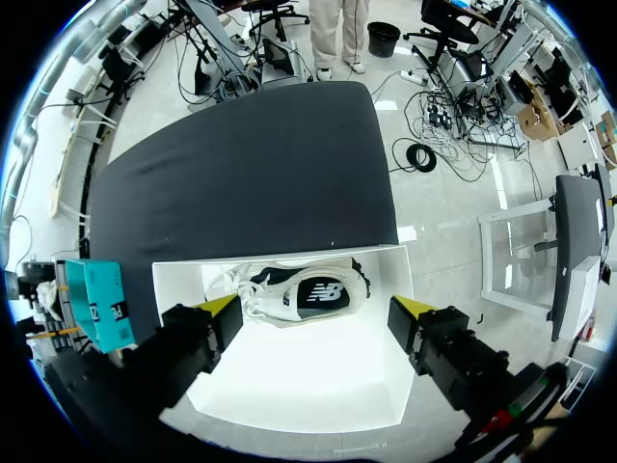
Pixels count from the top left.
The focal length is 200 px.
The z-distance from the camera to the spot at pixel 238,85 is 1.02 m.
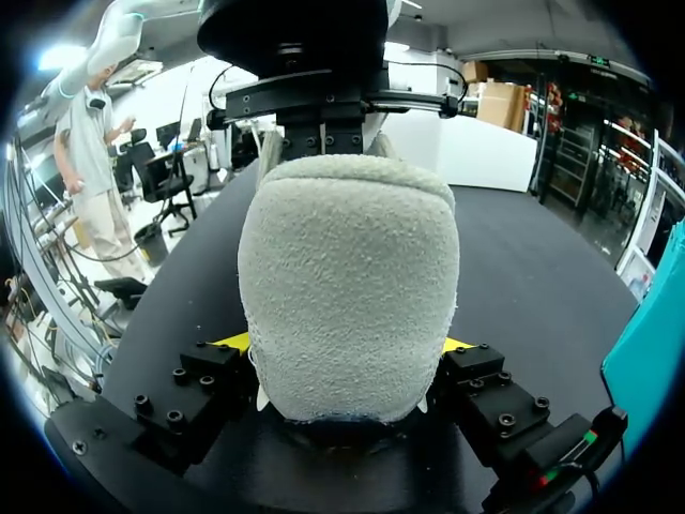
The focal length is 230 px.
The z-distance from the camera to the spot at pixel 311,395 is 0.06 m.
